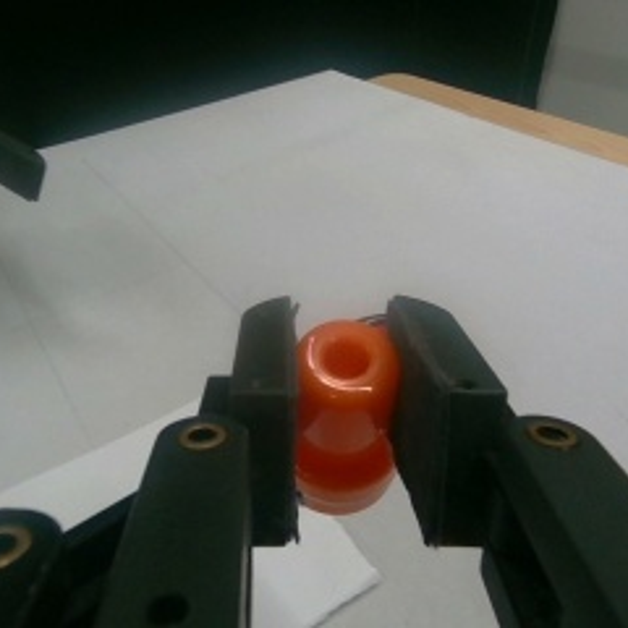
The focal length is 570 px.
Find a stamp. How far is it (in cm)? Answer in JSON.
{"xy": [344, 393], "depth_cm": 8.9}
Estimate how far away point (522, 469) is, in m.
0.07
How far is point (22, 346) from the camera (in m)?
0.29
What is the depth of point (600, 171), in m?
0.39
